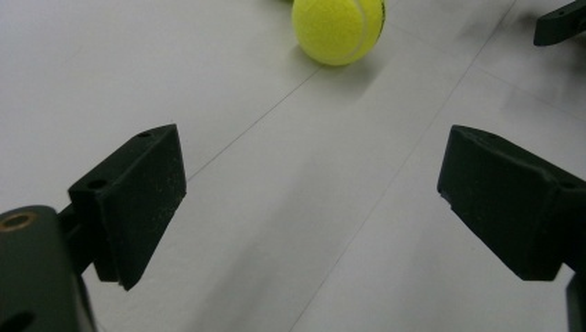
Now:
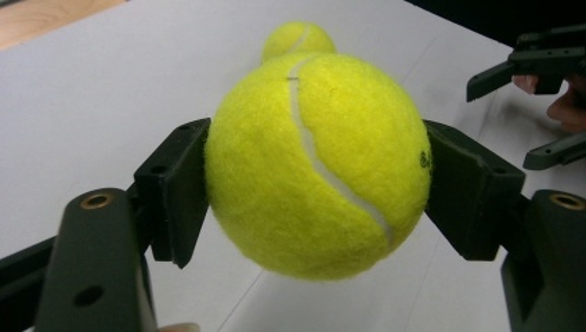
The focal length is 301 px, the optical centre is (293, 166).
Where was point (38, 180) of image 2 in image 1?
[43, 50]
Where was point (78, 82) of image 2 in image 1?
out of view
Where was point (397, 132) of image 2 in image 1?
moved
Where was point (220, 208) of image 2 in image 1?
moved
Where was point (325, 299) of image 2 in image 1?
[309, 155]
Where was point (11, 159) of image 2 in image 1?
[20, 33]
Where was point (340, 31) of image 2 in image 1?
out of view
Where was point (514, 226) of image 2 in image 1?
on the gripper
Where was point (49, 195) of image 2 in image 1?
[52, 61]
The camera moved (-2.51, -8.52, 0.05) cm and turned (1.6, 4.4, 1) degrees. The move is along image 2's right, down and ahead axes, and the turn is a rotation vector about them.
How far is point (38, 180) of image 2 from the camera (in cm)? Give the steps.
In image 1: (43, 50)
Lens distortion: small
With the camera's turn undone = (43, 50) rotated by (-1.6, -4.4, -1) degrees = (2, 57)
Disparity in y = 57 - 180 = -123 px
Pixels from centre = 57 - 166 = -109 px
Depth = (focal length * move down - pixels from centre * move ahead) / disparity = (301 * (-8.52) - (-109) * 0.05) / (-123) = (-2564.52 - (-5.45)) / (-123) = -2559.07 / (-123) = 20.8 cm
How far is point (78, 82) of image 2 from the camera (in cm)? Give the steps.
In image 1: out of view, so can't triangulate
Depth by eye ~ 25.9 cm
